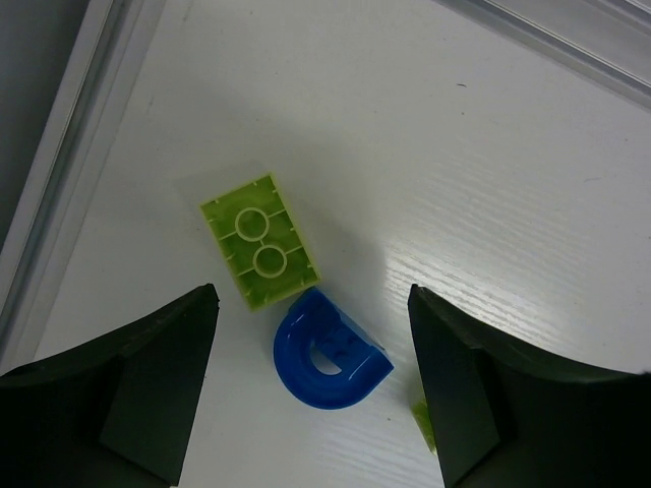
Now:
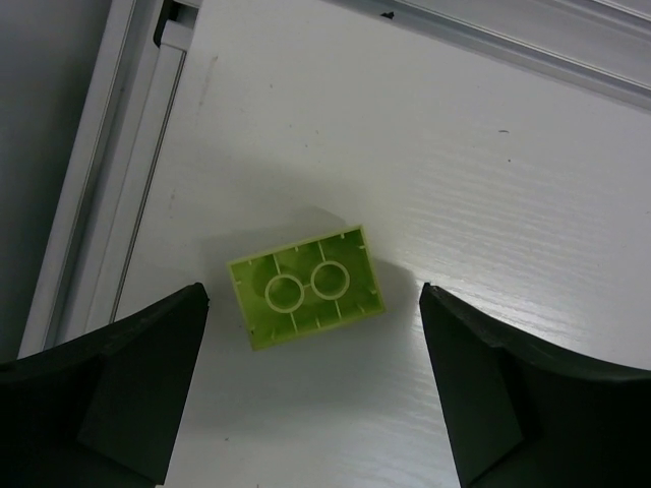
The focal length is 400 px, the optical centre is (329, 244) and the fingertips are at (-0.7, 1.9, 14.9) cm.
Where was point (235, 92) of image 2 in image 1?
[219, 12]
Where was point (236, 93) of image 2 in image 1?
[219, 13]
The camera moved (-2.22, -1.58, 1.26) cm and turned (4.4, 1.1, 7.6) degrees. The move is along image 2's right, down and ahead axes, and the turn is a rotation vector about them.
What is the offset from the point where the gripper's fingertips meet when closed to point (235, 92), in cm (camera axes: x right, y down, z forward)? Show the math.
Same point in image 1: (219, 12)
Lens distortion: small
Without the rotation = (219, 12) rotated by (-4.4, -1.1, -7.6) degrees = (188, 66)
Disparity in x = 188 − 235 = -47 px
Pixels from centre = 188 − 329 = -141 px
Depth = (focal length × move right − pixels from centre × move ahead) / disparity = (400 × (-2.22) − (-141) × 1.26) / (-47) = (-888 − (-177.66)) / (-47) = -710.34 / (-47) = 15.1 cm
Right of the camera = (x − centre x) × depth / focal length = (235 − 329) × 15.1 / 400 = -3.5 cm
Down from the camera = (y − centre y) × depth / focal length = (92 − 244) × 15.1 / 400 = -5.7 cm
From the fingertips = (right, down, depth) − fingertips = (-3.5, -5.7, 15.1) − (-0.7, 1.9, 14.9) = (-2.8, -7.6, 0.2) cm
Would the fingertips close on that exact spot? no
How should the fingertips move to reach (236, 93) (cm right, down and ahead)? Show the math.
Same point in image 1: (219, 13)
Lens distortion: small
Without the rotation = (219, 13) rotated by (-4.4, -1.1, -7.6) degrees = (188, 67)
Disparity in x = 188 − 236 = -48 px
Pixels from centre = 188 − 329 = -141 px
Depth = (focal length × move right − pixels from centre × move ahead) / disparity = (400 × (-2.22) − (-141) × 1.26) / (-48) = (-888 − (-177.66)) / (-48) = -710.34 / (-48) = 14.8 cm
Right of the camera = (x − centre x) × depth / focal length = (236 − 329) × 14.8 / 400 = -3.4 cm
Down from the camera = (y − centre y) × depth / focal length = (93 − 244) × 14.8 / 400 = -5.6 cm
From the fingertips = (right, down, depth) − fingertips = (-3.4, -5.6, 14.8) − (-0.7, 1.9, 14.9) = (-2.7, -7.5, -0.1) cm
Would the fingertips close on that exact spot? no
